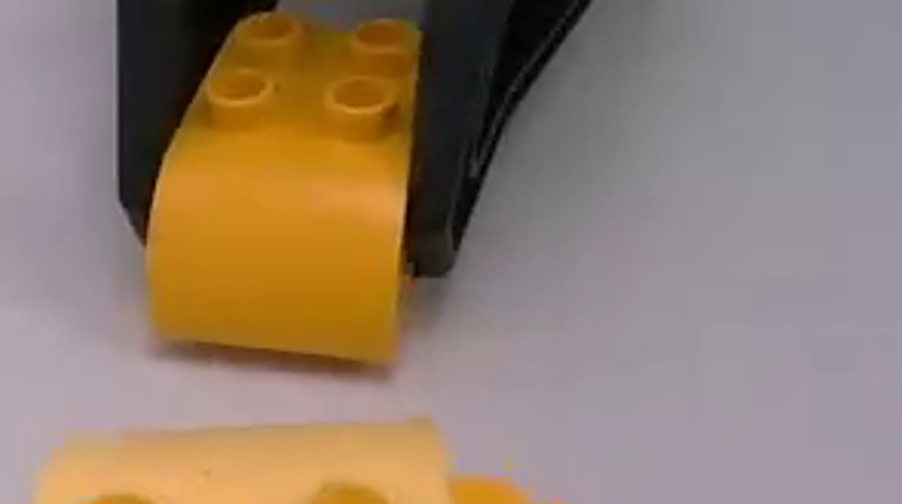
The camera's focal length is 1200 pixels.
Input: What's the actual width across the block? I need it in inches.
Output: 1.2 in
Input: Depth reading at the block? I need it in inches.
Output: 5.8 in
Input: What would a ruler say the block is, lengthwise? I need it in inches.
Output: 1.9 in
